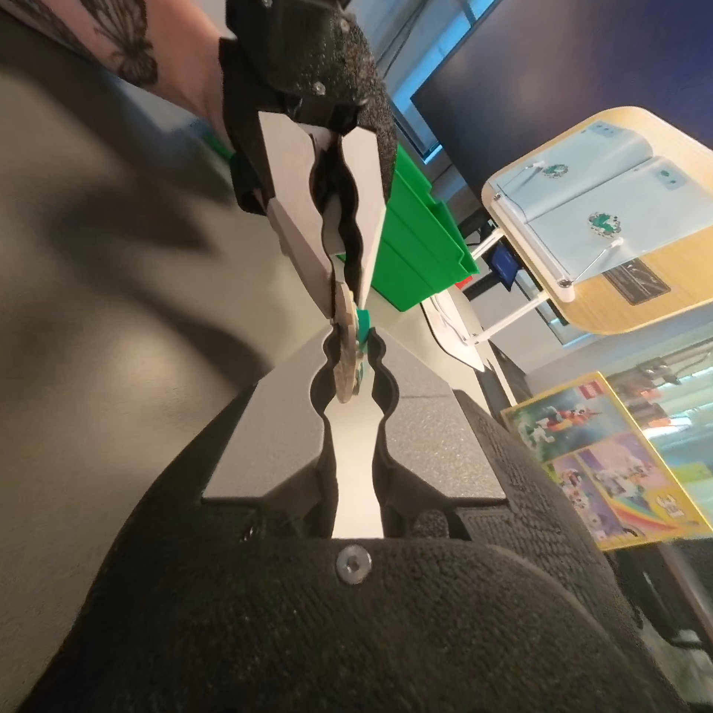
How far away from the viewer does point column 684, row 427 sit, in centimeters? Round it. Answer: 476cm.
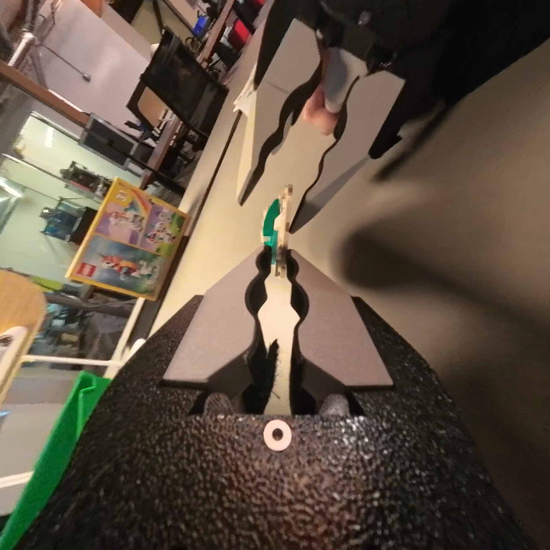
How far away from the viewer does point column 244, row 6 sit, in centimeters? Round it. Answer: 452cm.
